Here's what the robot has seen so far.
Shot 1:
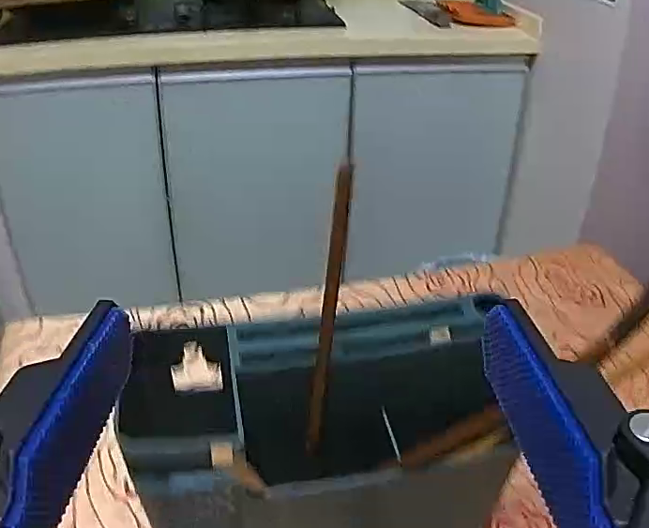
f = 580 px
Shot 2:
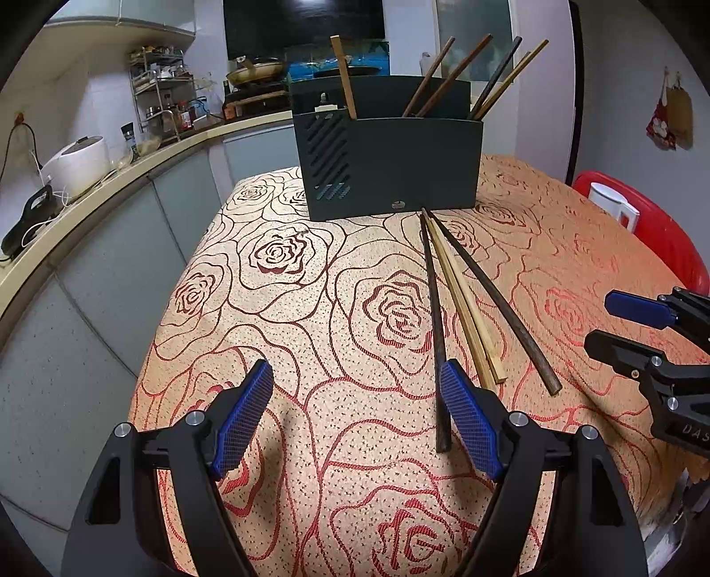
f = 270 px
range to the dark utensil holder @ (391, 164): 272 mm
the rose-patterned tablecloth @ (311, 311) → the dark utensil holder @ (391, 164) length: 183 mm
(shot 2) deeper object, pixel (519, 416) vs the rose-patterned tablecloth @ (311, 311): the rose-patterned tablecloth @ (311, 311)
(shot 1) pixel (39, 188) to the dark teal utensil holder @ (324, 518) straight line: 999 mm
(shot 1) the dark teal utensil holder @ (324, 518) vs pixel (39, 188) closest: the dark teal utensil holder @ (324, 518)
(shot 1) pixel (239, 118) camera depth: 1057 mm
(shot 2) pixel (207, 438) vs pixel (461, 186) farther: pixel (461, 186)
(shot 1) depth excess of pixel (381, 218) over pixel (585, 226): 236 mm
